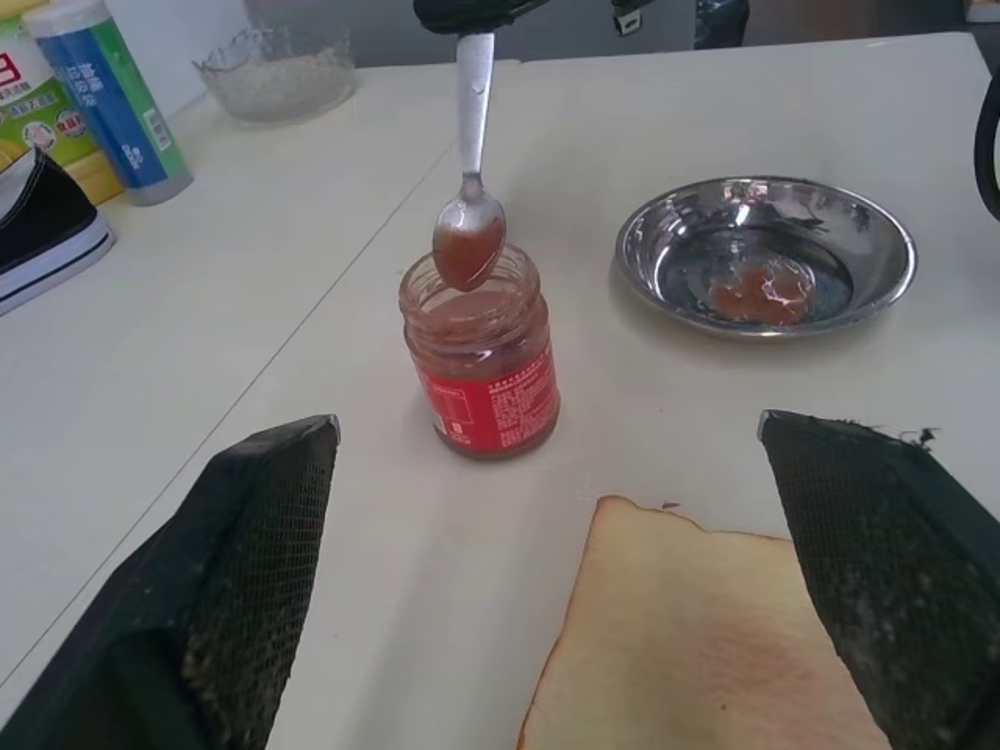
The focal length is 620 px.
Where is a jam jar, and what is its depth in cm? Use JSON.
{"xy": [480, 347], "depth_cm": 23.0}
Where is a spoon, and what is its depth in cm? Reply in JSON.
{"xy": [471, 233], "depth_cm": 22.3}
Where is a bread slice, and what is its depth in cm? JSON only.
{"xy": [692, 647], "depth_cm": 18.5}
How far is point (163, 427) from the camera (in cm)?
31.5
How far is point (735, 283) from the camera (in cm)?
32.1
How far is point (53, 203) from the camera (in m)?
0.458
